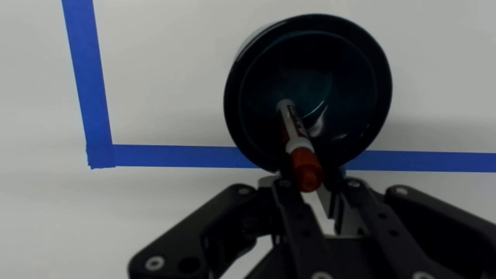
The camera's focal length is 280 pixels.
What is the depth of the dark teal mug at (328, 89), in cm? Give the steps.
Real span ≈ 10.2 cm
Opposite edges: (223, 98), (392, 85)
Apparent span = √((392 - 223)² + (98 - 85)²) = 169 px
Distance = focal length · real span / apparent span = 280 · 10.2 / 169 = 16.9 cm
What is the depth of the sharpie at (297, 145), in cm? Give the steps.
Real span ≈ 1.6 cm
Opposite edges: (285, 149), (310, 141)
Apparent span = √((310 - 285)² + (149 - 141)²) = 26 px
Distance = focal length · real span / apparent span = 280 · 1.6 / 26 = 17.2 cm
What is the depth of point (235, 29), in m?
0.239
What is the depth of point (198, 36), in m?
0.240
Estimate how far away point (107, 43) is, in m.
0.238
